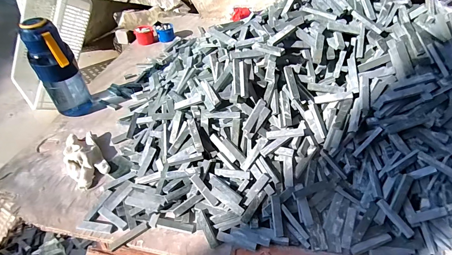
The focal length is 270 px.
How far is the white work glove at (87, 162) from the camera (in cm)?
53.9
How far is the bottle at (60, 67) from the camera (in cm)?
58.5
